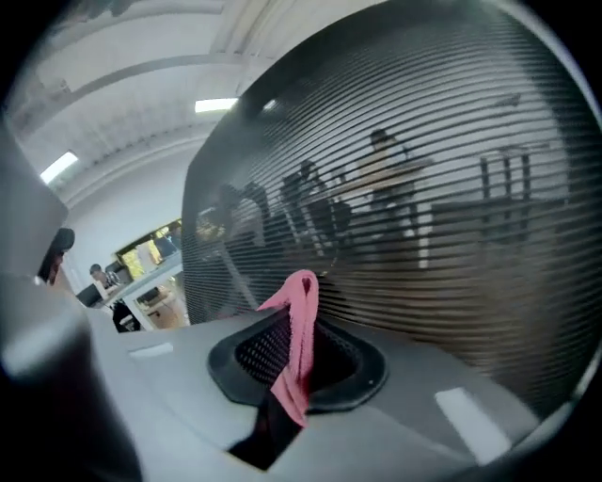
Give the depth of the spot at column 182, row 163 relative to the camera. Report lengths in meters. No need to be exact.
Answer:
approx. 2.10 meters
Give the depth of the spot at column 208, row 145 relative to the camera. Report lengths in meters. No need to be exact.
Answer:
approx. 0.19 meters
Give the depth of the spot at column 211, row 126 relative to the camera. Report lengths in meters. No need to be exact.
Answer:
approx. 1.80 meters
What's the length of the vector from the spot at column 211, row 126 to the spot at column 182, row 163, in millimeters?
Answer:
approx. 950 millimeters
